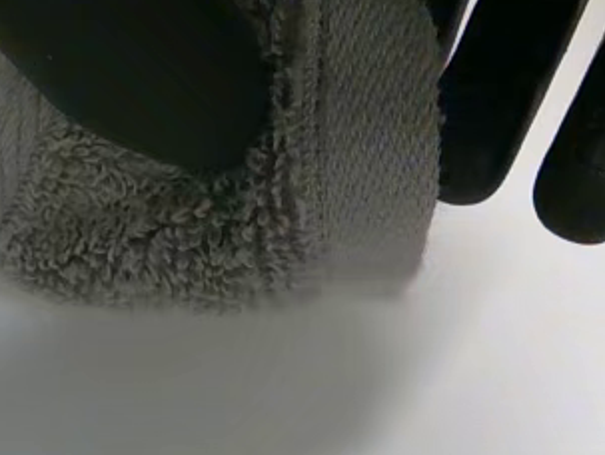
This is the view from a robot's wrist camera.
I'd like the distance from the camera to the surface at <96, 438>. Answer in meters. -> Its depth is about 0.249 m.
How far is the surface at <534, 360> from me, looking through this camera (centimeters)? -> The camera is 32.6 cm from the surface at <534, 360>.
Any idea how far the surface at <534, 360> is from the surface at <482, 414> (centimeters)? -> Somewhere around 3.8 cm.
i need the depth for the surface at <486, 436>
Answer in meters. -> The camera is 0.301 m from the surface at <486, 436>.
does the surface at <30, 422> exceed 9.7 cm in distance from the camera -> Yep.
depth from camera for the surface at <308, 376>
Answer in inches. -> Around 11.4 in.
